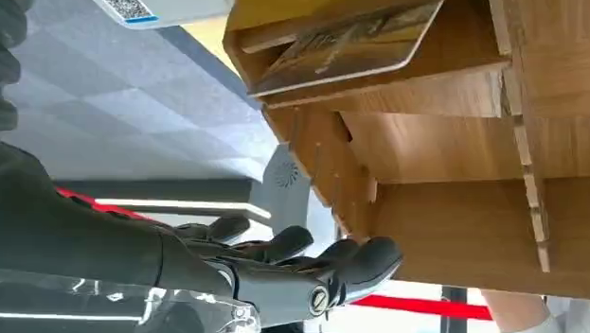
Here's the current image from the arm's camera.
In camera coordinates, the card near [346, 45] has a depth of 13cm.
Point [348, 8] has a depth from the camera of 14cm.
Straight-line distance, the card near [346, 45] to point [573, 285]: 16cm.
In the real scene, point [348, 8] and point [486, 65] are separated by 5cm, point to point.
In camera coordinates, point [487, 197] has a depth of 24cm.
